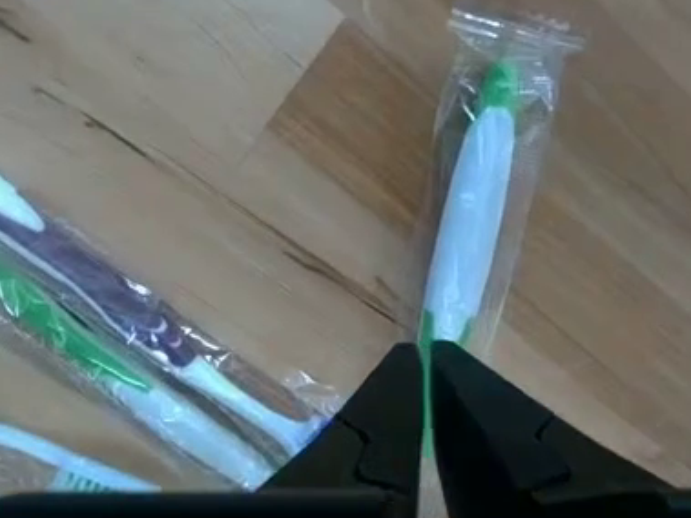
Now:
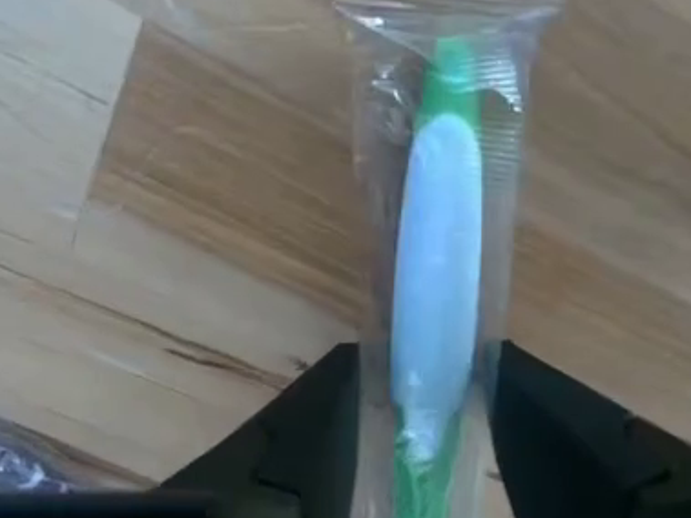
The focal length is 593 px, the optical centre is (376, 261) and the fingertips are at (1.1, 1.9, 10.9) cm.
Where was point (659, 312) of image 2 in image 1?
[635, 288]
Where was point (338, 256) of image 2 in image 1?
[421, 200]
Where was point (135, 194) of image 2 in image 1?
[301, 135]
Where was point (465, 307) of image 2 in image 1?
[487, 246]
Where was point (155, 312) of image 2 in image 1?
[285, 222]
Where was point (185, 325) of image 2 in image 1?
[303, 236]
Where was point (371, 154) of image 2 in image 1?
[446, 126]
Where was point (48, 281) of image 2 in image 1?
[211, 183]
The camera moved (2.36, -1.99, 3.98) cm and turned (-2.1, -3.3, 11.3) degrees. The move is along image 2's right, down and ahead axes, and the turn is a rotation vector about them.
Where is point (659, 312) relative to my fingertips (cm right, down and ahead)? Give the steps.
In image 1: (635, 288)
Lens distortion: small
Corrected for the turn = (635, 288) rotated by (2.1, 3.3, -11.3) degrees = (675, 211)
Parallax in y = 211 - 312 = -101 px
Pixels from centre = 211 - 261 = -50 px
Depth = (focal length · move down - pixels from centre · move ahead) / parallax = (593 · (-1.99) - (-50) · 3.98) / (-101) = (-1180.07 - (-199)) / (-101) = -981.07 / (-101) = 9.7 cm
Right of the camera = (x - centre x) · depth / focal length = (659 - 376) · 9.7 / 593 = 4.6 cm
Down from the camera = (y - centre y) · depth / focal length = (312 - 261) · 9.7 / 593 = 0.8 cm
From the fingertips = (right, down, depth) - fingertips = (4.6, 0.8, 9.7) - (1.1, 1.9, 10.9) = (3.5, -1.1, -1.2) cm
Is that point where the fingertips would close? maybe
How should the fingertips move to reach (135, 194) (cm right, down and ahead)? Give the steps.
In image 1: (301, 135)
Lens distortion: small
Corrected for the turn = (301, 135) rotated by (2.1, 3.3, -11.3) degrees = (309, 127)
Parallax in x = 309 - 135 = 174 px
Pixels from centre = 309 - 376 = -67 px
Depth = (focal length · move right - pixels from centre · move ahead) / parallax = (593 · 2.36 - (-67) · 3.98) / 174 = (1399.48 - (-266.66)) / 174 = 1666.14 / 174 = 9.6 cm
Right of the camera = (x - centre x) · depth / focal length = (135 - 376) · 9.6 / 593 = -3.9 cm
Down from the camera = (y - centre y) · depth / focal length = (194 - 261) · 9.6 / 593 = -1.1 cm
From the fingertips = (right, down, depth) - fingertips = (-3.9, -1.1, 9.6) - (1.1, 1.9, 10.9) = (-5.0, -3.0, -1.3) cm
Is that point where the fingertips would close? no
